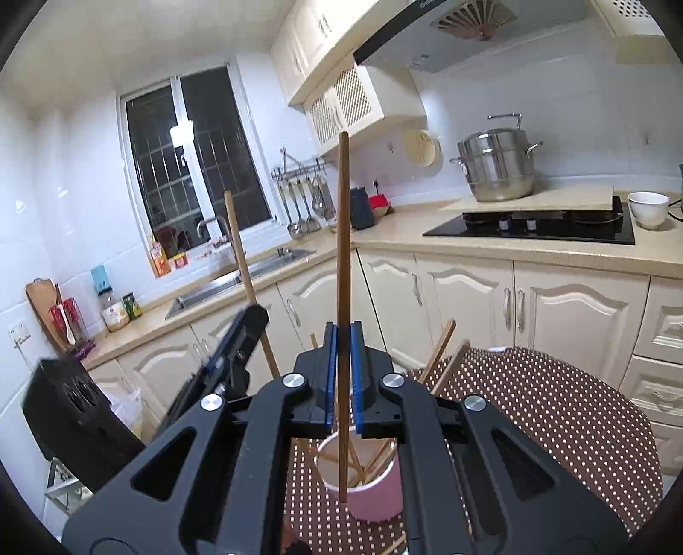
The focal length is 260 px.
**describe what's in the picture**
a black gripper holds a wooden stick upright over a pink cup of sticks on a polka dot cloth, with a counter, sink, hob and steel pot behind.

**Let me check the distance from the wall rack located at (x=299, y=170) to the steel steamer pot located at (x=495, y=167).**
131.0 centimeters

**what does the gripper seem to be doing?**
moving a wooden stick into or out of a cup

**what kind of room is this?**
it's a kitchen with white tiled walls and cream cabinets.

